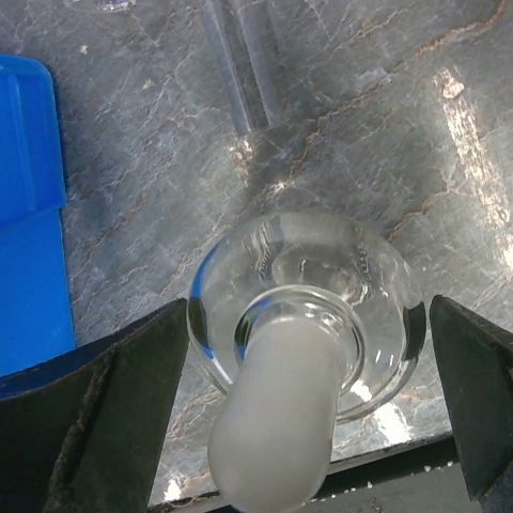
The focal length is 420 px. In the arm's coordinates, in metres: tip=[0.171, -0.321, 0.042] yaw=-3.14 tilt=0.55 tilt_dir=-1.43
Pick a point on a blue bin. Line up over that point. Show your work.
Blue bin: pixel (19, 321)
Spot straight below the gripper: (309, 310)
Offset right in the picture ≈ -0.103 m
Offset up in the picture ≈ -0.004 m
Picture right, in the arm's axes = (cos(yaw), sin(yaw)) = (cos(-3.14), sin(-3.14)) = (-1.000, -0.002)
Picture up, in the arm's axes = (-sin(yaw), cos(yaw)) = (0.002, -1.000)
Move = offset right × picture right + offset up × picture up = -0.103 × (-1.000, -0.002) + (-0.004) × (0.002, -1.000) = (0.103, 0.004) m
New position = tip + move = (0.171, -0.321) + (0.103, 0.004) = (0.274, -0.317) m
Length of the move = √(0.103² + 0.004²) = 0.103 m
Lined up before the move (within 0.02 m)? 0.103 ≥ 0.02, so no
